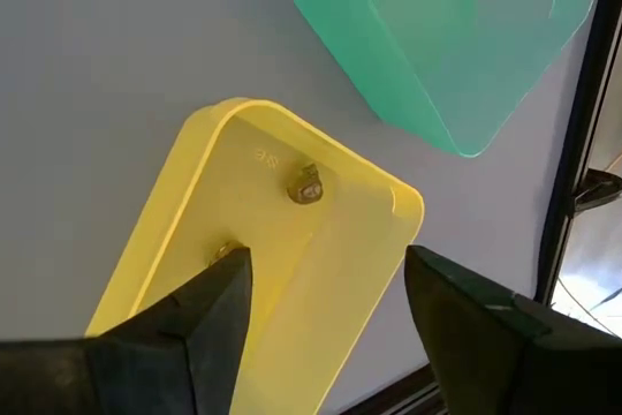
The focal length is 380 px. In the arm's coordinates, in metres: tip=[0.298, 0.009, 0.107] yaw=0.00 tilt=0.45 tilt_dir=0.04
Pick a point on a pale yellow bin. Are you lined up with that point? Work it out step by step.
Pale yellow bin: pixel (328, 243)
Spot straight below the gripper: (221, 177)
Gap right in the picture ≈ 0.066 m
Gap up in the picture ≈ -0.050 m
Picture right, in the arm's axes = (cos(yaw), sin(yaw)) = (cos(0.00), sin(0.00)) = (1.000, 0.000)
Picture up, in the arm's axes = (-sin(yaw), cos(yaw)) = (0.000, 1.000)
Move = gap right × picture right + gap up × picture up = 0.066 × (1.000, 0.000) + (-0.050) × (0.000, 1.000) = (0.066, -0.050) m
Goal = tip + move = (0.298, 0.009) + (0.066, -0.050) = (0.364, -0.041) m
Distance to move = √(0.066² + (-0.050)²) = 0.083 m
Lined up (within 0.02 m)? 0.083 ≥ 0.02, so no
